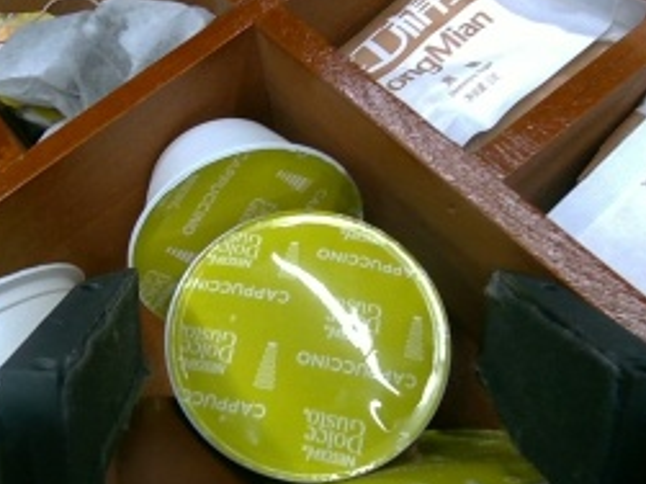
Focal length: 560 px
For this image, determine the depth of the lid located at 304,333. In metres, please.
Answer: 0.104
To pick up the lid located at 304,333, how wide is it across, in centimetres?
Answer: 5.2
